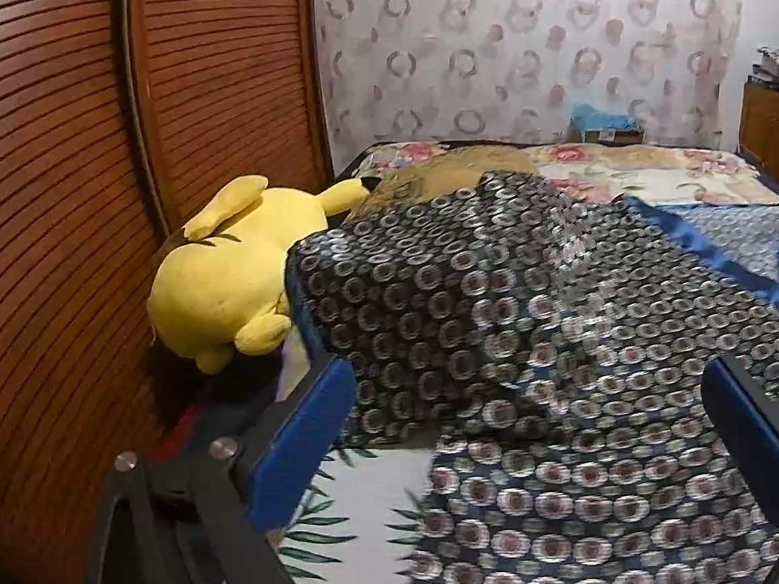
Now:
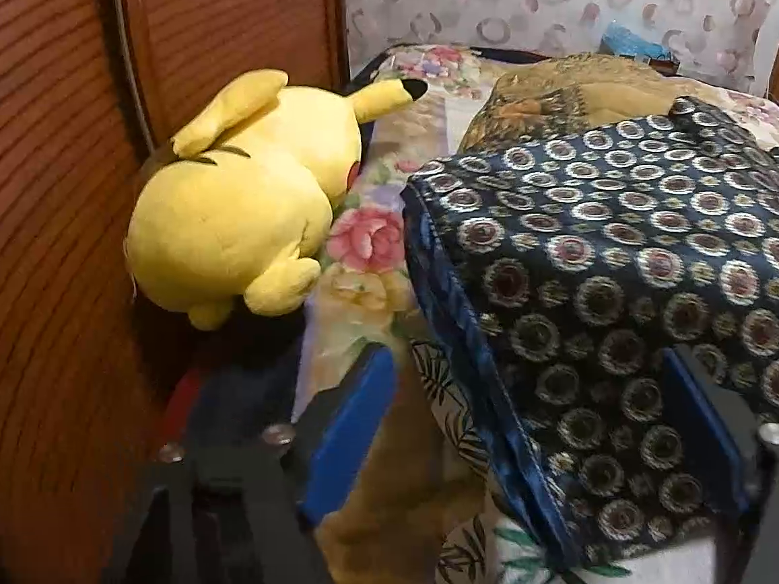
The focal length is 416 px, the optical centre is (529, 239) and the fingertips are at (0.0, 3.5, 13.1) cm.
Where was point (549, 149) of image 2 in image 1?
[383, 220]
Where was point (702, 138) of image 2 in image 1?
[484, 198]
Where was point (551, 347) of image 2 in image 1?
[334, 314]
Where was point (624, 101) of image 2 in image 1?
[449, 182]
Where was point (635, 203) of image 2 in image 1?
[403, 244]
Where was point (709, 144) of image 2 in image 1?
[484, 202]
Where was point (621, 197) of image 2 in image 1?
[400, 241]
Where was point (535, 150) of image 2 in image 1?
[375, 222]
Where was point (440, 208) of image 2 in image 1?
[298, 253]
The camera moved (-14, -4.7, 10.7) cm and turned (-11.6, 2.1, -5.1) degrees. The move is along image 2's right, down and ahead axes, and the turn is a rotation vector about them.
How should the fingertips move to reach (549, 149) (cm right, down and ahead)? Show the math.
Match in image 1: (383, 220)
Lens distortion: too large to triangulate
Estimated depth ≈ 18.5 cm
Right of the camera = (x - centre x) * depth / focal length = (549 - 529) * 18.5 / 416 = 0.9 cm
Down from the camera = (y - centre y) * depth / focal length = (149 - 239) * 18.5 / 416 = -4.0 cm
Offset = (right, down, depth) - fingertips = (0.9, -4.0, 18.5) - (0.0, 3.5, 13.1) = (0.9, -7.5, 5.4) cm
Between the fingers? no
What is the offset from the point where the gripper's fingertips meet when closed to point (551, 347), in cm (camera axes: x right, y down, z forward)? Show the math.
Match in image 1: (334, 314)
Lens distortion: too large to triangulate
Estimated depth ≈ 12.4 cm
Right of the camera = (x - centre x) * depth / focal length = (551 - 529) * 12.4 / 416 = 0.7 cm
Down from the camera = (y - centre y) * depth / focal length = (347 - 239) * 12.4 / 416 = 3.2 cm
Offset = (right, down, depth) - fingertips = (0.7, 3.2, 12.4) - (0.0, 3.5, 13.1) = (0.7, -0.3, -0.7) cm
Between the fingers? yes
